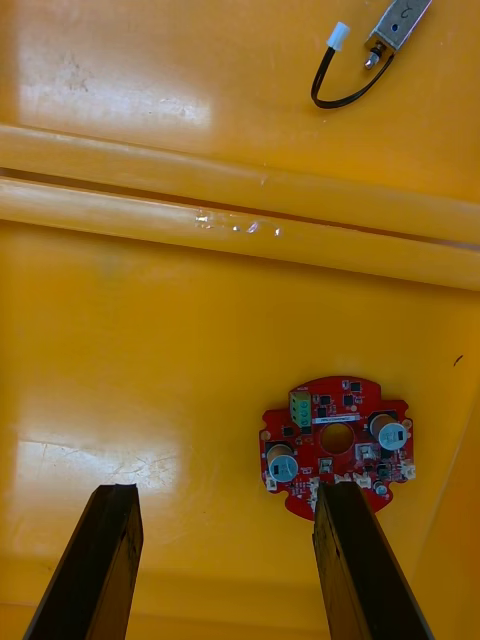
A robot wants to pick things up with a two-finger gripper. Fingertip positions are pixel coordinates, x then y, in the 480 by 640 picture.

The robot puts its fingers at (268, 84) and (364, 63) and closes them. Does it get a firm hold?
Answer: Yes

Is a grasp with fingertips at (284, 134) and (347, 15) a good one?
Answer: Yes

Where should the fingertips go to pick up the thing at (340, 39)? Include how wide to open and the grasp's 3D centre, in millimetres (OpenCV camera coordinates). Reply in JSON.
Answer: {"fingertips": [[280, 93], [355, 70]], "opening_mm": 36, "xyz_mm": [41, -106, 181]}

